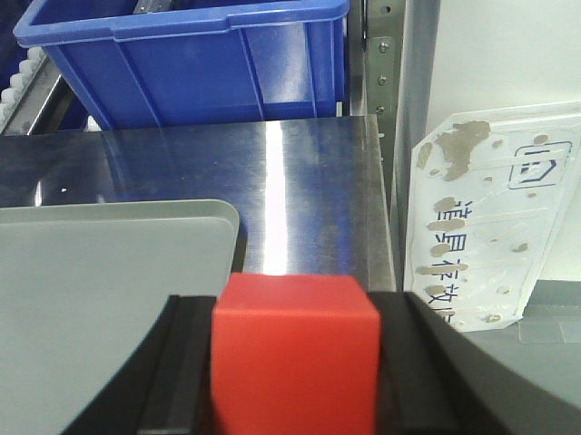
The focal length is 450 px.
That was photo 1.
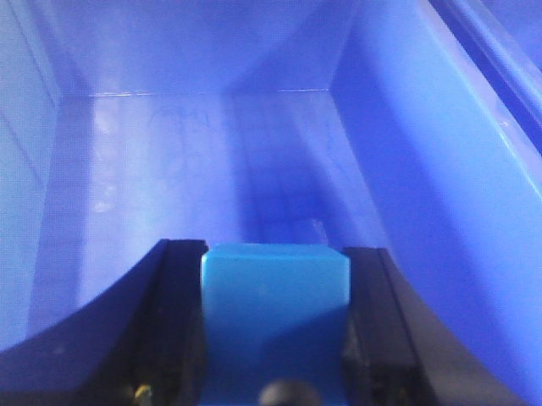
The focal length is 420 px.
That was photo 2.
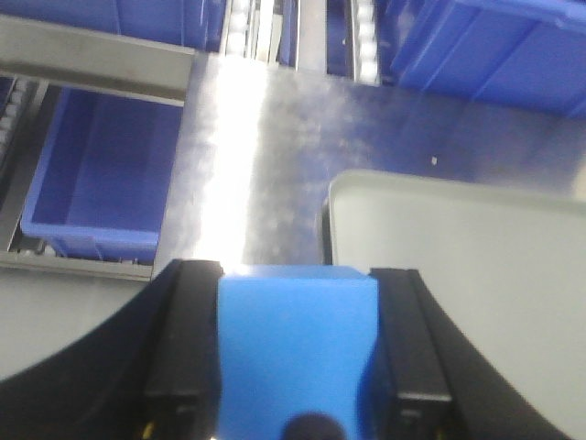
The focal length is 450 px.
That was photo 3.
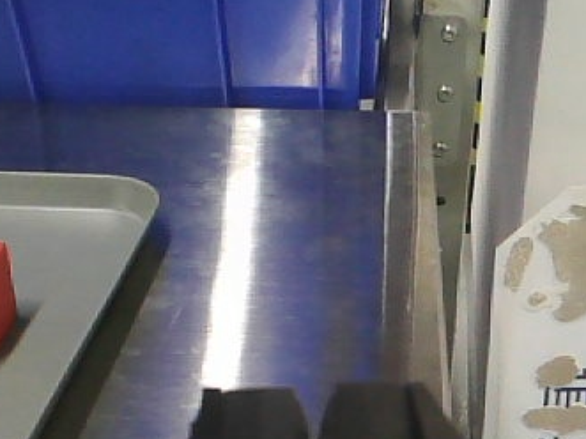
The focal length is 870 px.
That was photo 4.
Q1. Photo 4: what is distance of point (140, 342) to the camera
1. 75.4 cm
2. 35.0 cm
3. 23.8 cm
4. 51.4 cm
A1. 2

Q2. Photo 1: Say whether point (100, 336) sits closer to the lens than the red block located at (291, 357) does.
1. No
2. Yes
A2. 1

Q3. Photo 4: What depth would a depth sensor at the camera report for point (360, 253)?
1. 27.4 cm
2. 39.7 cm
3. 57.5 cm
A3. 2

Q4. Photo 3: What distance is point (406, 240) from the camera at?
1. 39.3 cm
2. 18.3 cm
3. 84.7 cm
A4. 1

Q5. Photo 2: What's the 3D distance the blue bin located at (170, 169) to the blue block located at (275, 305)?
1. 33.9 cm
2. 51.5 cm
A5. 1

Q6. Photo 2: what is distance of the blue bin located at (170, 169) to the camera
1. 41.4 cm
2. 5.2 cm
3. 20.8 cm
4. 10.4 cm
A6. 1

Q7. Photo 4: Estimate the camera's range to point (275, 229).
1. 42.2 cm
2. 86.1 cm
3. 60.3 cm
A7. 1

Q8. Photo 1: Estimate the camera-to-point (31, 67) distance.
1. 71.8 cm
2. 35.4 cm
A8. 1

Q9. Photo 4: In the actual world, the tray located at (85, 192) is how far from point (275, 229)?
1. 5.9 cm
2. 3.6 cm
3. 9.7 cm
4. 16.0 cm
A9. 3

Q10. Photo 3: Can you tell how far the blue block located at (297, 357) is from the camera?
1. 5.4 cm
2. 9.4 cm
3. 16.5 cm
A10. 2

